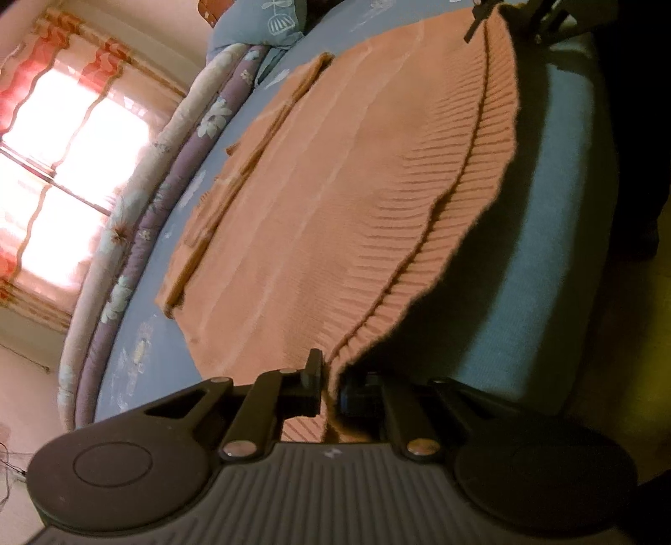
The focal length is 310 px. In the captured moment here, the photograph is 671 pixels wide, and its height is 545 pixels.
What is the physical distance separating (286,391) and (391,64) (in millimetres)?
335

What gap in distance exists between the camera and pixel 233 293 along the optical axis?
0.961 ft

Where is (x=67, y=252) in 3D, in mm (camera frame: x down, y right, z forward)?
(-236, -2045, 1763)

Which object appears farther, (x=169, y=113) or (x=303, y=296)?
(x=169, y=113)

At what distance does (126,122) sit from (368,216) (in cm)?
256.4

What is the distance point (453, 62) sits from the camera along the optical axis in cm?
19.1

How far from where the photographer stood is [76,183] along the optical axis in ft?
5.530

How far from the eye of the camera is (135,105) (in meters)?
1.788

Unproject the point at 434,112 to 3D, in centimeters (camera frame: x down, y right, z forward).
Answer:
(-11.6, 6.9, 18.3)

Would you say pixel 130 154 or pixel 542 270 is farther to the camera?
pixel 130 154

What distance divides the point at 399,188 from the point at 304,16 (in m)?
1.120

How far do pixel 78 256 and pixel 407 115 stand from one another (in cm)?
259.3

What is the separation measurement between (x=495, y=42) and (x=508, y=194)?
12.4 cm

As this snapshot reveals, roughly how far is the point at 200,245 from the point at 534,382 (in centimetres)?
41.7

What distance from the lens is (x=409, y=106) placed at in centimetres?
21.9

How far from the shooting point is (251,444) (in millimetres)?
60

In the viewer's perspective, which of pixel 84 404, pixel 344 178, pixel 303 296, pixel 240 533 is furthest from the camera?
pixel 84 404

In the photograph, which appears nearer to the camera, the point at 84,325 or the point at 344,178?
the point at 344,178

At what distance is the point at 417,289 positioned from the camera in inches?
5.26

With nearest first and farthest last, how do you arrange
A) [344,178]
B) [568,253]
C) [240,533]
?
[240,533]
[568,253]
[344,178]

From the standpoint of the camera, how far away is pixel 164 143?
0.878 m

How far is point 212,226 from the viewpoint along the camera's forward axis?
0.417 m

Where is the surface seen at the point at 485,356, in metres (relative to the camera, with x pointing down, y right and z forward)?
(0.033, 0.069, 0.126)
